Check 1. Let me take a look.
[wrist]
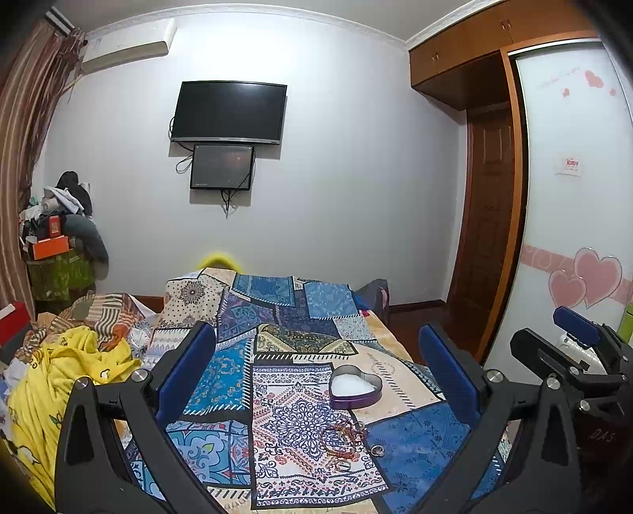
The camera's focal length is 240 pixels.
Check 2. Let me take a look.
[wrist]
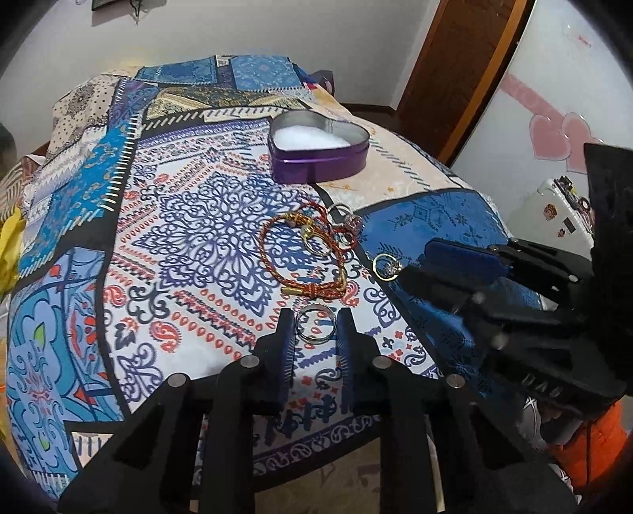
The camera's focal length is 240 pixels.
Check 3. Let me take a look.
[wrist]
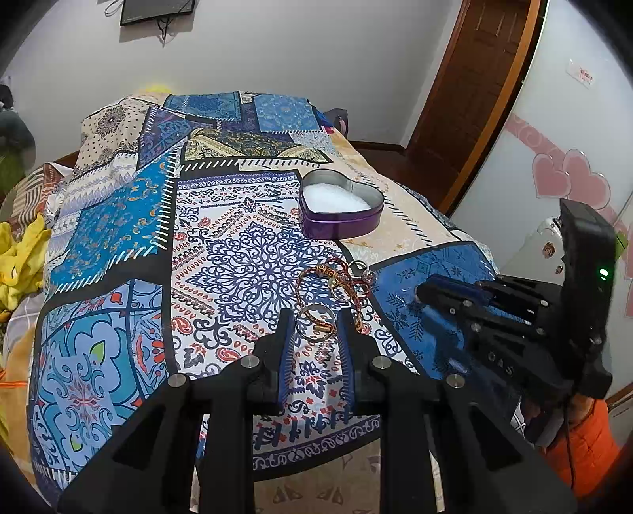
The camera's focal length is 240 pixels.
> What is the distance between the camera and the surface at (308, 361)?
About 0.16 m
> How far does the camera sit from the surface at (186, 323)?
About 0.14 m
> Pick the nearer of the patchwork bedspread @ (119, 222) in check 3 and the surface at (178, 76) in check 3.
The patchwork bedspread @ (119, 222) in check 3
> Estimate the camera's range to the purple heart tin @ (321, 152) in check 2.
About 0.19 m
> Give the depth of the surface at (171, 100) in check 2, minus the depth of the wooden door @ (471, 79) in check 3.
-0.98 m
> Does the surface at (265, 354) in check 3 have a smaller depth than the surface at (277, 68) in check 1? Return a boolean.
True
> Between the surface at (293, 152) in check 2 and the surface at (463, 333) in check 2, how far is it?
About 0.18 m
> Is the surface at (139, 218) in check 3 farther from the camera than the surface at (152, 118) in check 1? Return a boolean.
False
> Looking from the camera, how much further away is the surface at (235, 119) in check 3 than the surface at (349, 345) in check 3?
About 0.53 m
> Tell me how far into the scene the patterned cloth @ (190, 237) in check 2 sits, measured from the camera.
About 0.15 m
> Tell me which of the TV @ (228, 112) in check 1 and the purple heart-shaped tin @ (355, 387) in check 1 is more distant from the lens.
The TV
